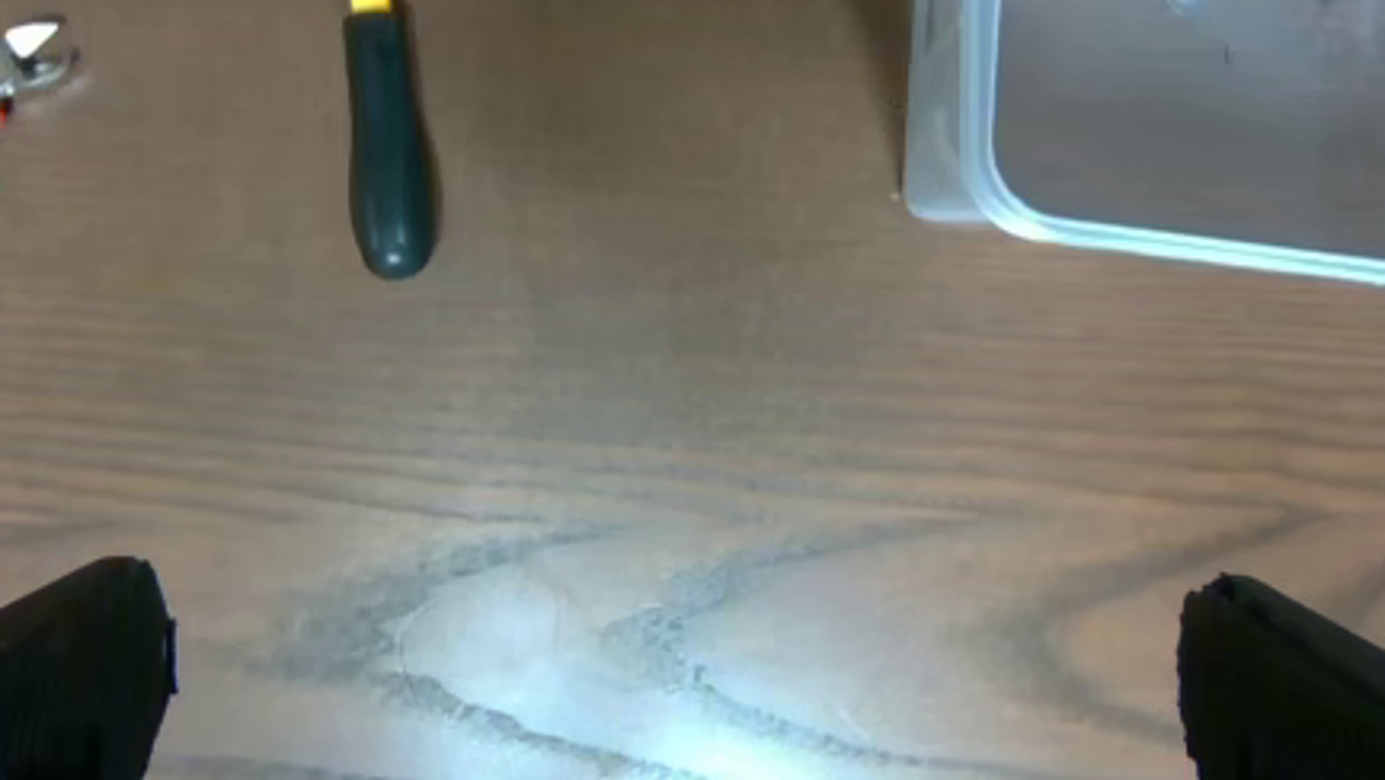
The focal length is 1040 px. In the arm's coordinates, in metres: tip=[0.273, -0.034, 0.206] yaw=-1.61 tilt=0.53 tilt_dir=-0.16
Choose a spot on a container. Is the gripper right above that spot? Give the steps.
Container: pixel (1306, 14)
Spot straight below the gripper: (622, 421)
Gap right in the picture ≈ 0.217 m
Gap up in the picture ≈ 0.131 m
Picture right, in the arm's axes = (cos(yaw), sin(yaw)) = (cos(-1.61), sin(-1.61)) = (-0.039, -0.999)
Picture up, in the arm's axes = (-sin(yaw), cos(yaw)) = (0.999, -0.039)
Move = gap right * picture right + gap up * picture up = 0.217 * (-0.039, -0.999) + 0.131 * (0.999, -0.039) = (0.122, -0.222) m
Goal = tip + move = (0.273, -0.034) + (0.122, -0.222) = (0.395, -0.256) m
Length of the move = sqrt(0.122^2 + (-0.222)^2) = 0.253 m
Lined up (within 0.02 m)? 0.253 >= 0.02, so no
